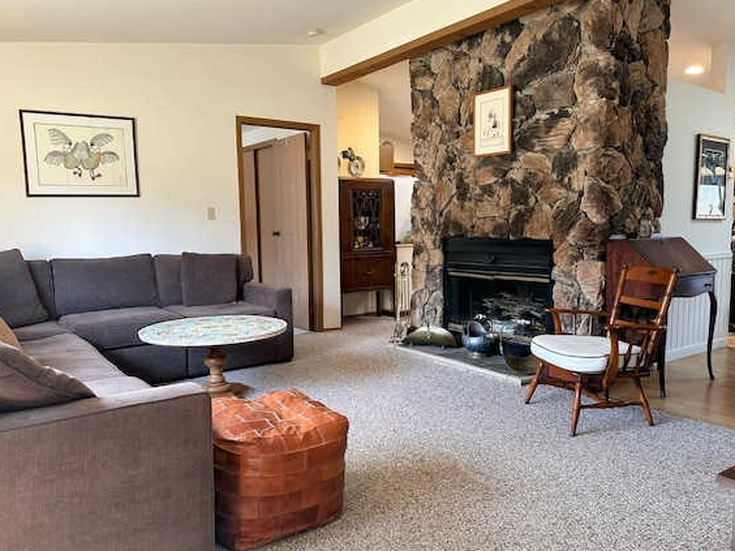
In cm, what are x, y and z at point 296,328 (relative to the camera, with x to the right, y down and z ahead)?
(-73, 55, 580)

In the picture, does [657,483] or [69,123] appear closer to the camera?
[657,483]

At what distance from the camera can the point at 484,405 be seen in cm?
328

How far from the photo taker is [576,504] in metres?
2.13

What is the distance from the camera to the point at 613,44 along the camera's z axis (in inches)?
137

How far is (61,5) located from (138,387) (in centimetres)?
266

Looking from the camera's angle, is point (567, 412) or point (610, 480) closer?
point (610, 480)

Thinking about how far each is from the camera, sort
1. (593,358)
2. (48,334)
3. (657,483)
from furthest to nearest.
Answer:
(48,334) → (593,358) → (657,483)

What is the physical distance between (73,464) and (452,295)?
3643mm

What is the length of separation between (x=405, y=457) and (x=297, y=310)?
3.39 m

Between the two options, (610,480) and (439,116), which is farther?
(439,116)

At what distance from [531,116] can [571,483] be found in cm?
256

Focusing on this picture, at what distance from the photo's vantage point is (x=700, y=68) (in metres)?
5.27

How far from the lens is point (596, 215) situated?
3553mm

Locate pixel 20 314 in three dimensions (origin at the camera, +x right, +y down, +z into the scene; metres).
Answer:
(-2.26, 0.26, 3.67)

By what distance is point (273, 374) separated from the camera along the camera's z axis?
13.2 ft

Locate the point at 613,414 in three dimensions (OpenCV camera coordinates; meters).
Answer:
(1.37, 0.78, 3.13)

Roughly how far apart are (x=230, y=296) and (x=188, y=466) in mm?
2971

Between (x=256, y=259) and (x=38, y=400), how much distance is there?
5138 mm

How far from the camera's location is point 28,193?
4.20m

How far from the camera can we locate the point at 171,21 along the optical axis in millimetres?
4110

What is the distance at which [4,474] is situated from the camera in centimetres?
136

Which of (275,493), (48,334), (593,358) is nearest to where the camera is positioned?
(275,493)
